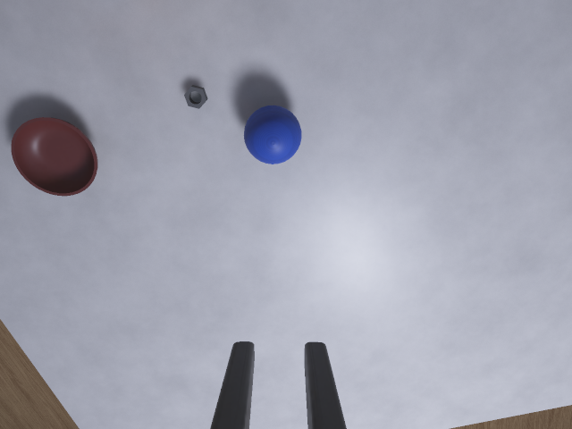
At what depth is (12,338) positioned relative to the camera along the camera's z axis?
5.102 ft

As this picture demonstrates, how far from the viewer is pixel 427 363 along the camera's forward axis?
58.4 cm

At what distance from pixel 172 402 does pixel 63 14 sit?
51.4cm

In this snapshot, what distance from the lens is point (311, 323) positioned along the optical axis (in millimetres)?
543

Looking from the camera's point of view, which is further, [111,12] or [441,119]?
[441,119]

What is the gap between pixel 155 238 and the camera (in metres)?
0.476

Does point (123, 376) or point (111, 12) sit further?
point (123, 376)

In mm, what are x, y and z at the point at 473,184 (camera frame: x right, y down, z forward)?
(213, -34, 463)

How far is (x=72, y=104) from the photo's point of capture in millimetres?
405

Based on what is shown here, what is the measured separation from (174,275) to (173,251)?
1.37 inches

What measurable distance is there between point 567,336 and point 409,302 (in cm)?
24.3

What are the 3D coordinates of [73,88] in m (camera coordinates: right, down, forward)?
(-0.209, -0.123, 0.399)

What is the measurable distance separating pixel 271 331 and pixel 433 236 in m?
0.244

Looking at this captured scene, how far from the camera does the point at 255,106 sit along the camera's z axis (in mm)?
414

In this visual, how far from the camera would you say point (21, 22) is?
14.64 inches

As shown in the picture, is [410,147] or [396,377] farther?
[396,377]

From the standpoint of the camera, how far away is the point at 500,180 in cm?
46.2
